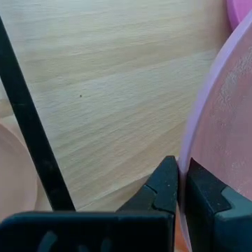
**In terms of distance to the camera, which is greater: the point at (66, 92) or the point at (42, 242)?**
the point at (66, 92)

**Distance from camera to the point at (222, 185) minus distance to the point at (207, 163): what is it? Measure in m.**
-0.044 m

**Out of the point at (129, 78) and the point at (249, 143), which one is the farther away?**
the point at (129, 78)

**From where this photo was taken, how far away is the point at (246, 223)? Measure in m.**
0.041 m

